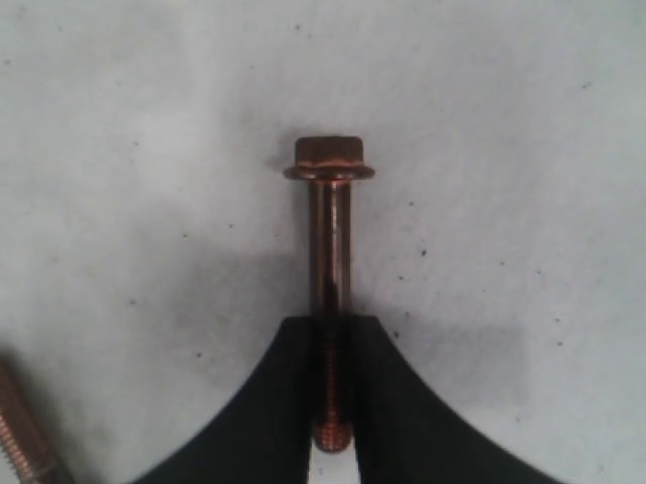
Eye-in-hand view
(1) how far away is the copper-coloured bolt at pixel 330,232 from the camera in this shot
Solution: 11.0 cm
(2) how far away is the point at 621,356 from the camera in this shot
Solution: 13.3 cm
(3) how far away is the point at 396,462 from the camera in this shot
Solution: 6.3 cm
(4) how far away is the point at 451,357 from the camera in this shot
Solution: 13.0 cm
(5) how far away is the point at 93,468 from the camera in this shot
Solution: 12.7 cm
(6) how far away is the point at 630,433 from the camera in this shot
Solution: 13.5 cm
